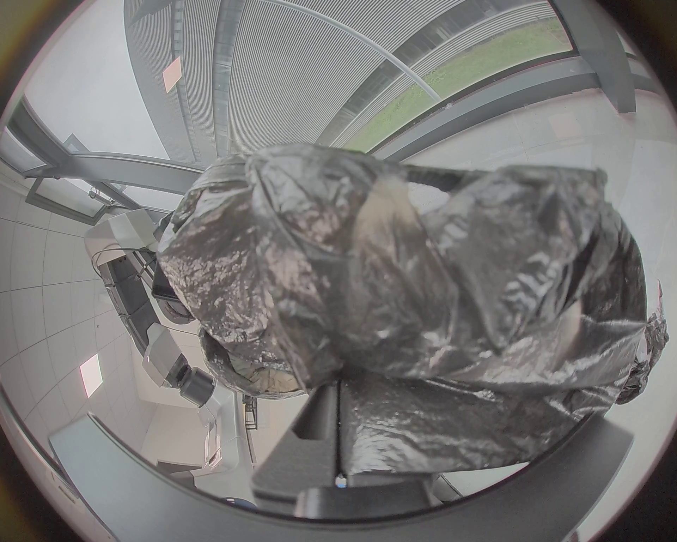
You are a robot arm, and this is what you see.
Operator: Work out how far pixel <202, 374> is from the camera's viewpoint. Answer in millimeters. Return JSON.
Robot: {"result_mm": 333}
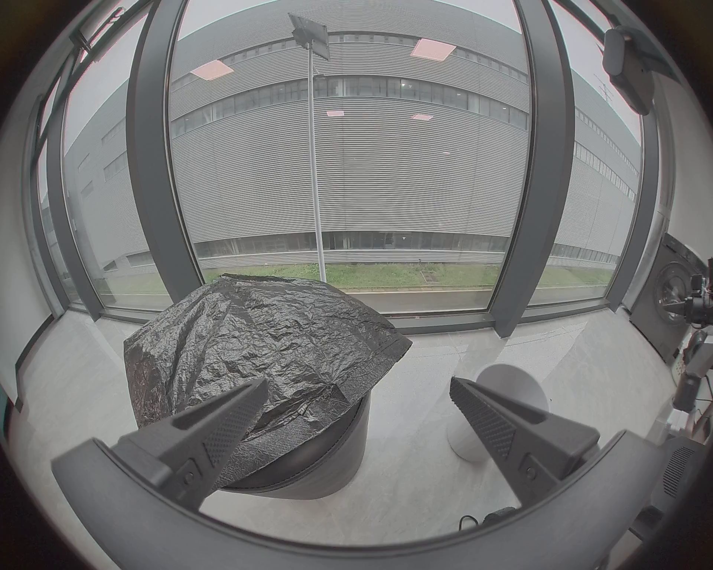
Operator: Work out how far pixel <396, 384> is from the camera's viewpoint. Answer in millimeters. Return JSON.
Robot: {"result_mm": 610}
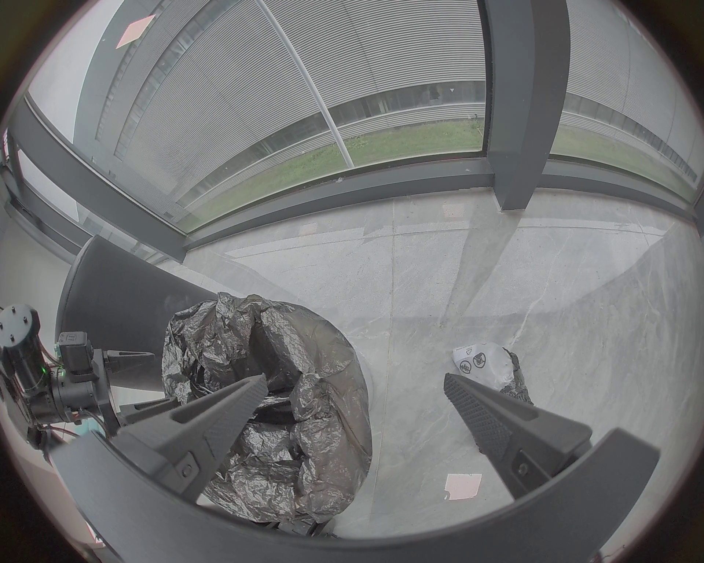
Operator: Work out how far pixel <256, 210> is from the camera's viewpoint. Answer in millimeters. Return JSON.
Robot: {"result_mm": 614}
